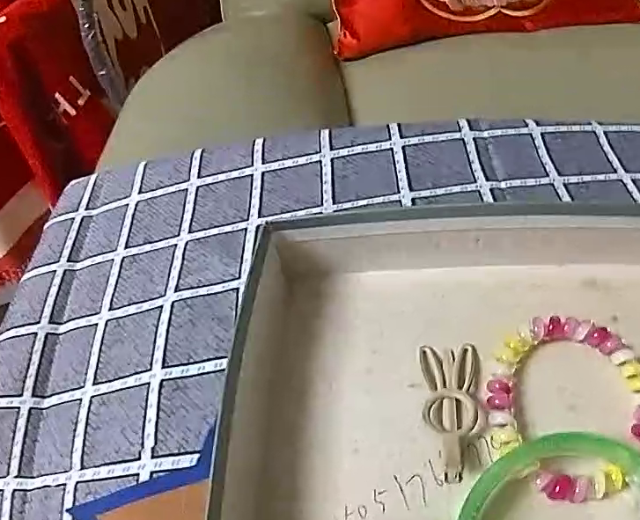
### Of point (62, 435) and point (467, 502), is the latter farther from the camera?
no

### Say how far point (467, 502) is from point (189, 81). Tell me briefly.
The segment joining point (467, 502) and point (189, 81) has a length of 50 centimetres.

### Who is nearer to the camera, point (467, 82) or point (554, 497)? Tell me briefly.
Measured from the camera, the closer of point (467, 82) and point (554, 497) is point (554, 497).

### quick q: point (189, 81) farther from cam than point (10, 137)?
no

### Checking: how far is point (475, 33) from my camera right now? Tell me briefly.
Relative to the camera, point (475, 33) sits at a depth of 60 centimetres.

